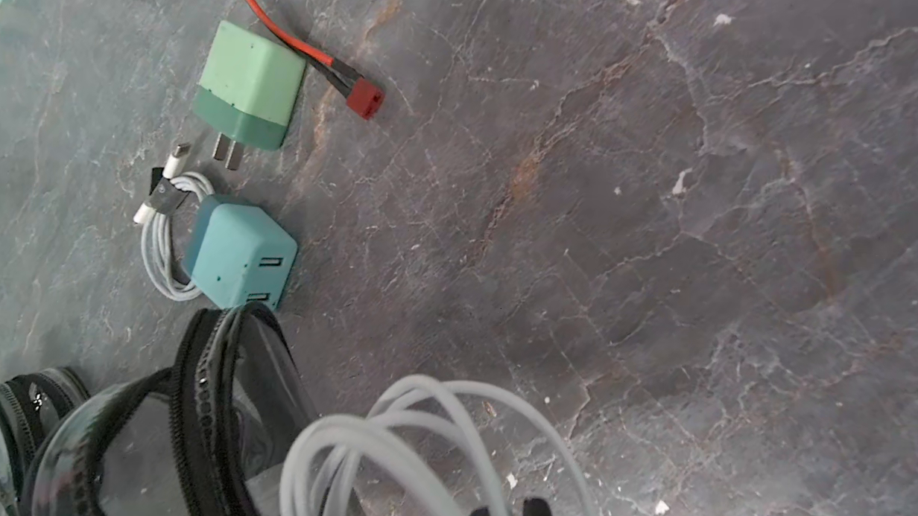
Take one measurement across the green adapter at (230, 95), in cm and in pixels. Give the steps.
Real size ≈ 4.5 cm
Opposite edges: (198, 84), (290, 117)
Size in pixels = sqrt((290 - 198)^2 + (117 - 84)^2) = 98 px
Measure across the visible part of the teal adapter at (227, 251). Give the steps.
Real size ≈ 4.8 cm
Opposite edges: (191, 240), (289, 272)
Size in pixels = sqrt((289 - 191)^2 + (272 - 240)^2) = 103 px
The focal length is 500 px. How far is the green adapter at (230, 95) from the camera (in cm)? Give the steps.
Distance = focal length * real size / size in pixels = 500 * 4.5 / 98 = 23.0 cm
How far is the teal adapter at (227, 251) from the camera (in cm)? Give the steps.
Distance = focal length * real size / size in pixels = 500 * 4.8 / 103 = 23.3 cm
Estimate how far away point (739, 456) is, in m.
0.15
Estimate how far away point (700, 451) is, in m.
0.15
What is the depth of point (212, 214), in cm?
23.3
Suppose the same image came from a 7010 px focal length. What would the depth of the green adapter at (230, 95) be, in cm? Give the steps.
Distance = focal length * real size / size in pixels = 7010 * 4.5 / 98 = 321.9 cm
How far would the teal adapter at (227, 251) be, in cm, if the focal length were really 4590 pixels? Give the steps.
Distance = focal length * real size / size in pixels = 4590 * 4.8 / 103 = 213.9 cm
